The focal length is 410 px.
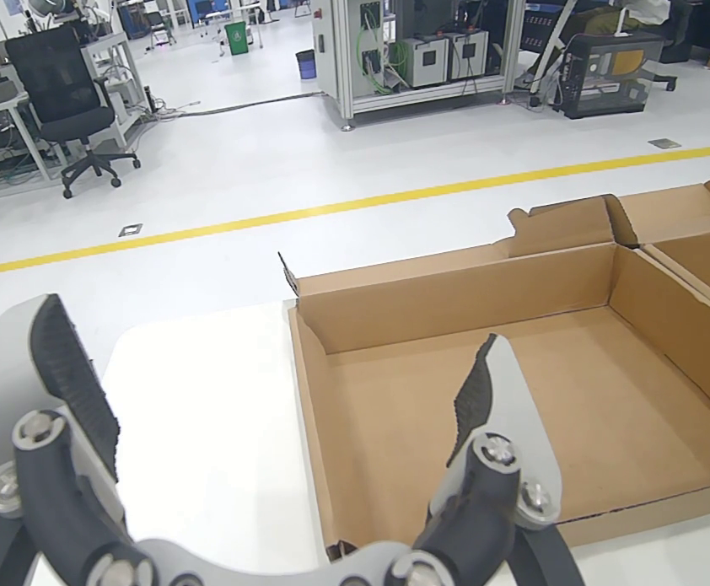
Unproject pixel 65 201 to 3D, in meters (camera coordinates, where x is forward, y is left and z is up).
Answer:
(2.510, 2.017, 0.666)

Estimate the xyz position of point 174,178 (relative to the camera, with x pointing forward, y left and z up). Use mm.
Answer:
(2613, 1216, 795)

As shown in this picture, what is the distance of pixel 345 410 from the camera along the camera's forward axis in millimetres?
356

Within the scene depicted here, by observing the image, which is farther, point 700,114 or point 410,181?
point 700,114

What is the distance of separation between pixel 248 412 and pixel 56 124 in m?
3.09

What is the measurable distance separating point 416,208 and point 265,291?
0.89 meters

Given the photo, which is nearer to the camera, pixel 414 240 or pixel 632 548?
pixel 632 548

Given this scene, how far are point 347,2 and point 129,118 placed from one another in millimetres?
2070

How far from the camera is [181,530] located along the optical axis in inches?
10.81

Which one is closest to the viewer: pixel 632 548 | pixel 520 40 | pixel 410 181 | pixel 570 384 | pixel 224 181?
pixel 632 548

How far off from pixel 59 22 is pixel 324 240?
119.95 inches

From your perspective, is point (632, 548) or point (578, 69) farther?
point (578, 69)

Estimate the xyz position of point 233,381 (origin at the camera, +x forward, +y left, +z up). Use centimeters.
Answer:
(39.1, 12.1, -8.9)

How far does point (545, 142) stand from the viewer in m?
2.58

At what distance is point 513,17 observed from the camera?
2.91 m

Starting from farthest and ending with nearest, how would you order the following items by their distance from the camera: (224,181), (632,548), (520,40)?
1. (520,40)
2. (224,181)
3. (632,548)

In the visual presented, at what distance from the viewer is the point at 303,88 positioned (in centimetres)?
389.3

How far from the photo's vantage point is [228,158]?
9.186ft

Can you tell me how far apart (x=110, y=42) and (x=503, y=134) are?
3096 mm

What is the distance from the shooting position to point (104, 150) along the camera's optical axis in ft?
9.75

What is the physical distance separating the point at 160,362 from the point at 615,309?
1.528 ft

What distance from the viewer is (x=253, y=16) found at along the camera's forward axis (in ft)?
19.99

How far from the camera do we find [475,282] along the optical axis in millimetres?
415
